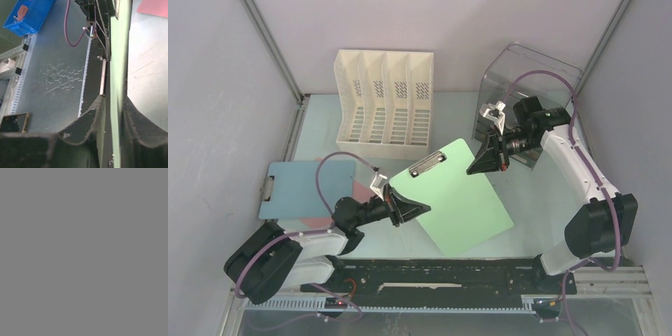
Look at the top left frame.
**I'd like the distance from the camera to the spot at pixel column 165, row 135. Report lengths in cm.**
7.3 cm

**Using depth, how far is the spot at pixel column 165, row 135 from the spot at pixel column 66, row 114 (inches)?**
20.6 in

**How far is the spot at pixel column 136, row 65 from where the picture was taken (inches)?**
18.9 in

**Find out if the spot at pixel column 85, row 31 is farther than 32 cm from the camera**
Yep

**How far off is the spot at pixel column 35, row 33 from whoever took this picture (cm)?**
91.0 cm

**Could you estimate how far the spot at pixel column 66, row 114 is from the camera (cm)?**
58.4 cm

